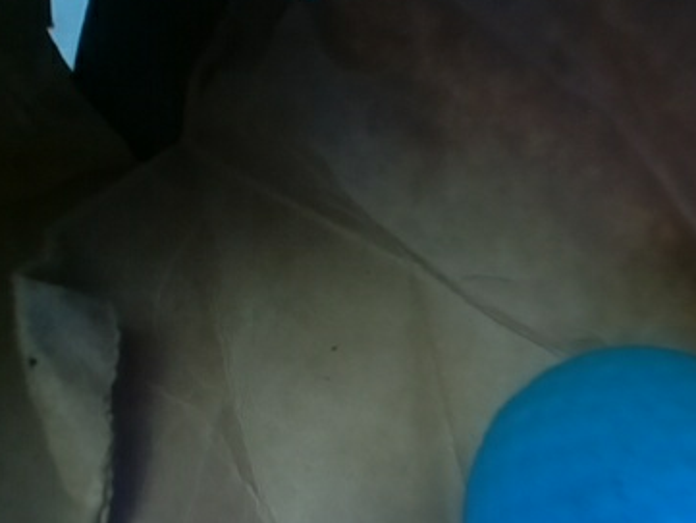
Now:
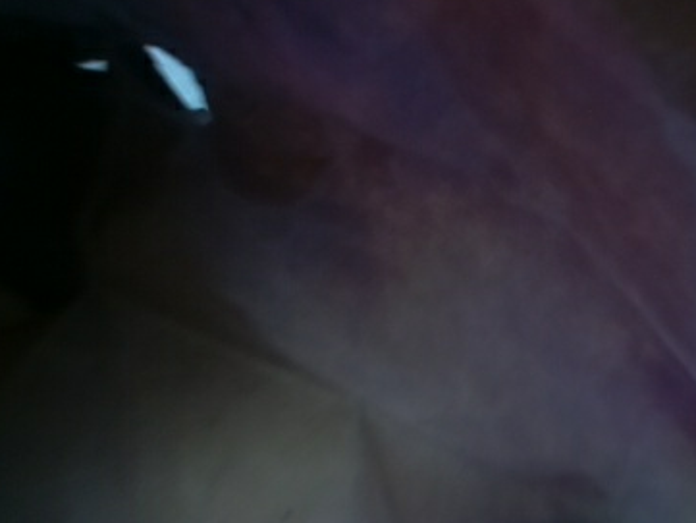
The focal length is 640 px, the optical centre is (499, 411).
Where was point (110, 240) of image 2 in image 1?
[214, 91]
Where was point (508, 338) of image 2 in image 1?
[546, 211]
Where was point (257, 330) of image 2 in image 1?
[331, 185]
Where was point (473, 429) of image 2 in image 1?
[508, 292]
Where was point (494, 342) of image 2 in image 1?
[534, 214]
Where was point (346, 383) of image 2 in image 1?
[402, 240]
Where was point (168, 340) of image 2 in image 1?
[252, 186]
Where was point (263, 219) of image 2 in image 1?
[351, 84]
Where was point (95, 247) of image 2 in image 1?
[199, 97]
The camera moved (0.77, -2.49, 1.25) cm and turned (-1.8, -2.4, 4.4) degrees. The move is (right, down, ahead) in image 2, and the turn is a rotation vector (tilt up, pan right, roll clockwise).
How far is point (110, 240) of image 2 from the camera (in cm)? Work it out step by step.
In image 1: (214, 91)
Lens distortion: too large to triangulate
Estimated depth ≈ 7.8 cm
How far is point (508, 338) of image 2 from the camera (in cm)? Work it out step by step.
In image 1: (546, 211)
Lens distortion: small
Corrected for the turn = (546, 211) rotated by (1.8, 2.4, -4.4) degrees = (557, 184)
Parallax in y = 184 − 338 = -154 px
Pixels from centre = 184 − 411 = -227 px
Depth = (focal length × move down − pixels from centre × move ahead) / parallax = (640 × (-2.49) − (-227) × 1.25) / (-154) = (-1593.6 − (-283.75)) / (-154) = -1309.85 / (-154) = 8.5 cm
